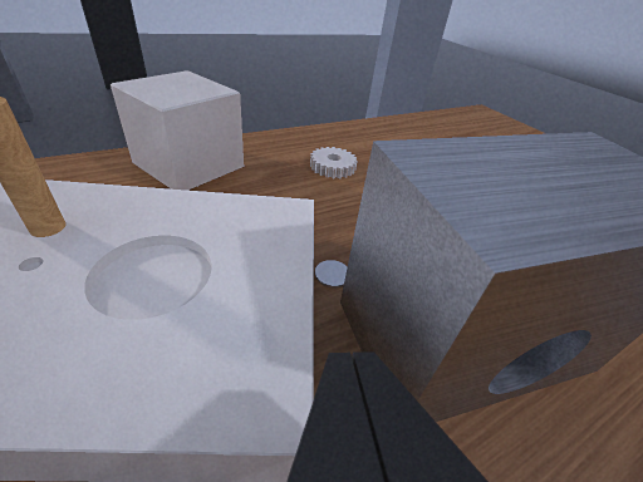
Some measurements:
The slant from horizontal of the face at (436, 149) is 0 degrees.
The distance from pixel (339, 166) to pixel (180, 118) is 0.117 metres.
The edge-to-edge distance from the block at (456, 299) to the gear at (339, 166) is 0.117 metres.
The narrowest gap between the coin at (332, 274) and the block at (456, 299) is 0.009 metres.
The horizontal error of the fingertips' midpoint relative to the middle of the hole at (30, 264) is 0.136 metres.
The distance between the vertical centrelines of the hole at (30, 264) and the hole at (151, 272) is 0.048 metres.
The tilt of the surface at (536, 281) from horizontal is 90 degrees.
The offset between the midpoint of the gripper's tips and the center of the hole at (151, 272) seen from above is 0.095 metres.
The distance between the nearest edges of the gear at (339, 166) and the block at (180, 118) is 0.053 metres.
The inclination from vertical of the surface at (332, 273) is 90 degrees.
